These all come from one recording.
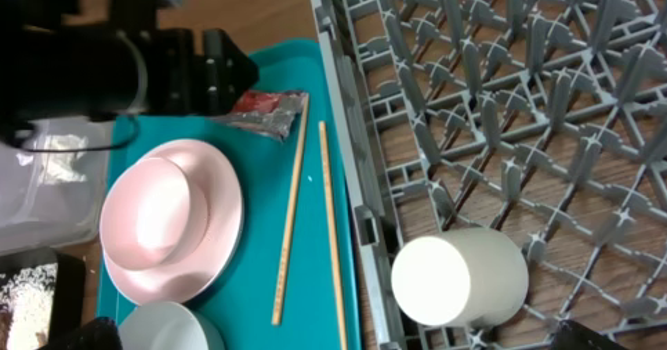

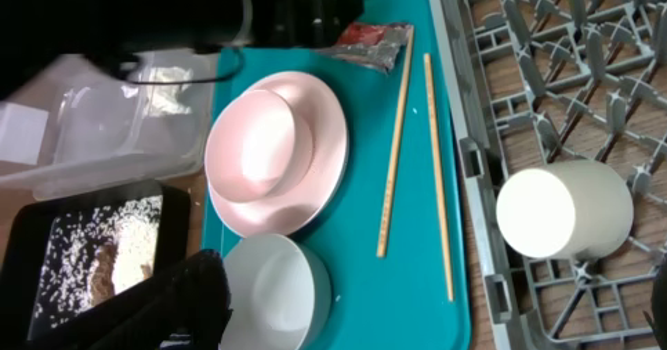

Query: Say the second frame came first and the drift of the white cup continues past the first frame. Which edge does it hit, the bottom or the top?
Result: the bottom
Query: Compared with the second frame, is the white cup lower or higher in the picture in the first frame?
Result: lower
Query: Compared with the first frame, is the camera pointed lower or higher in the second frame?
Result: lower
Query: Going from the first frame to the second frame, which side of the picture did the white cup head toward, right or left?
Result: right
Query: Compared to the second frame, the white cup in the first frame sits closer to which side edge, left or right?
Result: left
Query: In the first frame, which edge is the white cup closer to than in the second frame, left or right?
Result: left
